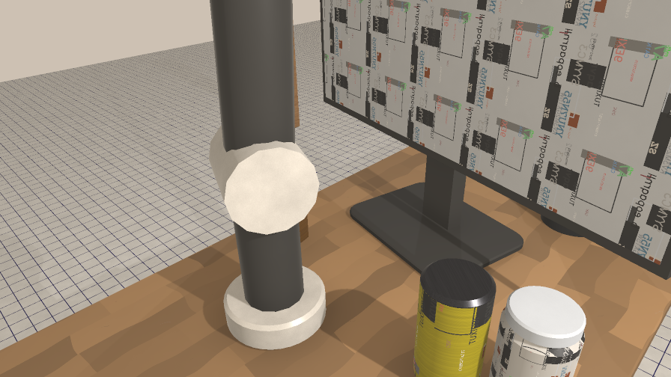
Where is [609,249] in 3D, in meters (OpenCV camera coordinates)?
(0.268, 0.060, 0.464)

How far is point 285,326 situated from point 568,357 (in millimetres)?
266

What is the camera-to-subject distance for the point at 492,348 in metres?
0.51

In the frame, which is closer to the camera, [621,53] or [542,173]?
[621,53]

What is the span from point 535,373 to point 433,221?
32.7 centimetres

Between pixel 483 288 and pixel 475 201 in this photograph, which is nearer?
pixel 483 288

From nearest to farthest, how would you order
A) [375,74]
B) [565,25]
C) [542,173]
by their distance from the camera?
[565,25]
[542,173]
[375,74]

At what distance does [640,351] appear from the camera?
0.50 m

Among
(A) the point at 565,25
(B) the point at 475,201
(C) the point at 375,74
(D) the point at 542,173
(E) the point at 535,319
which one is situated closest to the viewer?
(E) the point at 535,319

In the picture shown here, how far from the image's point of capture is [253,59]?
1.266 feet

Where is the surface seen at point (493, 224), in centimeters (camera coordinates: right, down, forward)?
(23.2, 5.3, 69.6)

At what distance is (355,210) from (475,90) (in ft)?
0.89

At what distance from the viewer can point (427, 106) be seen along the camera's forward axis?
635mm

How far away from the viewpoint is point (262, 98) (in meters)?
0.40

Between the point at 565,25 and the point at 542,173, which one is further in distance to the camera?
the point at 542,173

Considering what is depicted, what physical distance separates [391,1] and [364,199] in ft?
1.02

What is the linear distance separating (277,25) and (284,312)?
29.6cm

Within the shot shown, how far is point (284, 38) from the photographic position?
394 mm

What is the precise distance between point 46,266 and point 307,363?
1.64 meters

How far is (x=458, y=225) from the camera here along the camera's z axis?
69.7cm

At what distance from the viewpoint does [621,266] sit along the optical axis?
24.46 inches

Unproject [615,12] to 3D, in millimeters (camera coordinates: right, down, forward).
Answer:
(235, -148, 399)

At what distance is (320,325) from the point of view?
535mm
